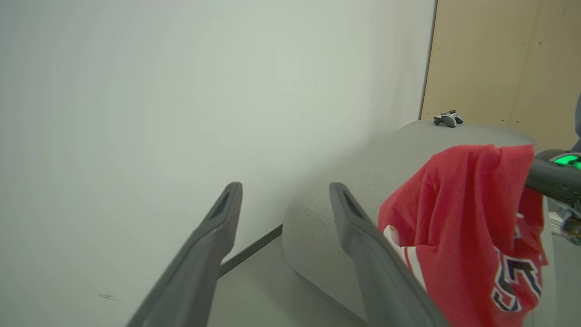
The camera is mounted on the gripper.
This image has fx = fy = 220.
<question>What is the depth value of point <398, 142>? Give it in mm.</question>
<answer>Somewhere near 888mm.</answer>
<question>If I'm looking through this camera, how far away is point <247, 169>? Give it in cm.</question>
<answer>79.1cm or so.</answer>
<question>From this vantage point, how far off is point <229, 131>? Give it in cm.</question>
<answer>It's about 70.4cm away.</answer>
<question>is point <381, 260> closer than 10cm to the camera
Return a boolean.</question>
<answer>True</answer>
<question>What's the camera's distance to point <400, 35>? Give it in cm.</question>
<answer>That's 132.9cm.</answer>
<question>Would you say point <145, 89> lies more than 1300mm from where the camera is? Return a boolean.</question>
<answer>False</answer>
